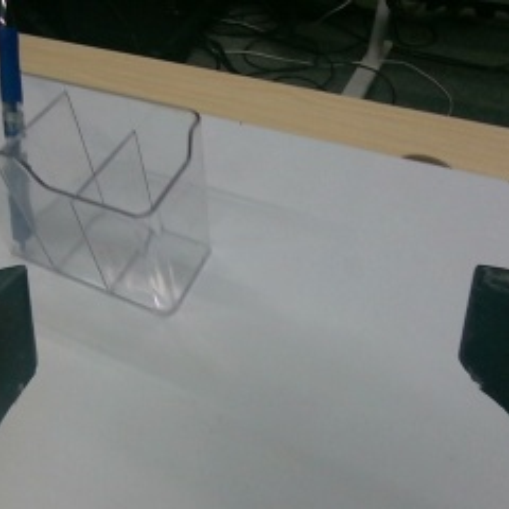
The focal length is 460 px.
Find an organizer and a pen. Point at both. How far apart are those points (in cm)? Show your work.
Organizer: at (111, 153), depth ≈ 26.5 cm
Pen: at (5, 32), depth ≈ 24.0 cm
Offset across the image ≈ 7.7 cm
Depth offset = 26.5 - 24.0 = 2.5 cm
Total distance = √(offset across the image² + depth offset²) = √(7.7² + 2.5²) = 8.1 cm
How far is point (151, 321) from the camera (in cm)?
26.6
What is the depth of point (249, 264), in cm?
28.6
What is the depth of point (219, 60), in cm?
164.3
